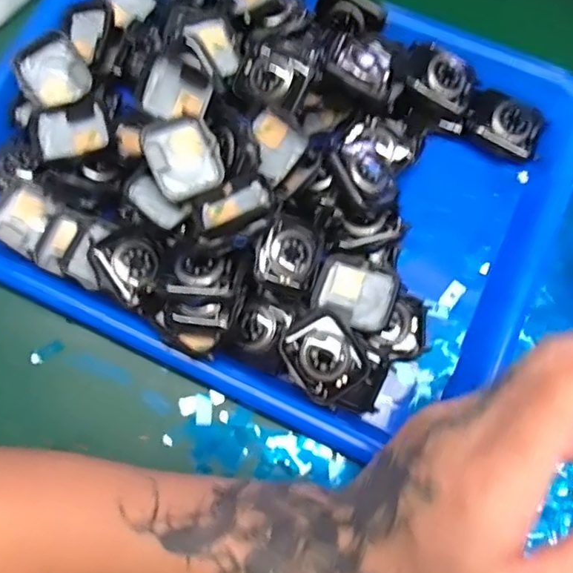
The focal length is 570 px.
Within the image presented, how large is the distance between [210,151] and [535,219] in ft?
0.605

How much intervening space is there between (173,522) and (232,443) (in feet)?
0.244

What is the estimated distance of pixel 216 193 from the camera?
0.310 meters

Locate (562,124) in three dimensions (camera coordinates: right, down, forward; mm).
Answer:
(161, -94, 332)

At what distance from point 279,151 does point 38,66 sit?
151 mm

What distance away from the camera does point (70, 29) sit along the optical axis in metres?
0.351

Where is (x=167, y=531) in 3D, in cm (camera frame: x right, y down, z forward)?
(-4.8, 9.9, 23.4)

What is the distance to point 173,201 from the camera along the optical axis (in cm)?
30.5

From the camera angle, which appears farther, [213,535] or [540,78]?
[540,78]

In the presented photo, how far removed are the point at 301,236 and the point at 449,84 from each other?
0.127 m

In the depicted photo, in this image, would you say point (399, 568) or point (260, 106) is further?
point (260, 106)

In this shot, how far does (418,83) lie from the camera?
327 millimetres

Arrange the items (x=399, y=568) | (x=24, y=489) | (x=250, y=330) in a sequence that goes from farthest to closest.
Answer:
(x=250, y=330)
(x=24, y=489)
(x=399, y=568)

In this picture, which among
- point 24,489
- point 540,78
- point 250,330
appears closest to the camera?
point 24,489

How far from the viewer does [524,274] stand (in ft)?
1.001

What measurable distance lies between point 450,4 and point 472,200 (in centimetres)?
190.5

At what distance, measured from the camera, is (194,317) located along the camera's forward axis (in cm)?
29.0

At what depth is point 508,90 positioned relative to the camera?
1.124ft

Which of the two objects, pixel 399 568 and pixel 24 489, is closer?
pixel 399 568

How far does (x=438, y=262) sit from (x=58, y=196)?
0.220 metres

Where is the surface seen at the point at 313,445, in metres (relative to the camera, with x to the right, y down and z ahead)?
(0.014, 0.084, 0.306)

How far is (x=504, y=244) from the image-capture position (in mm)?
330

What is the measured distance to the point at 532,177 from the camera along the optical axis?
34.0 cm
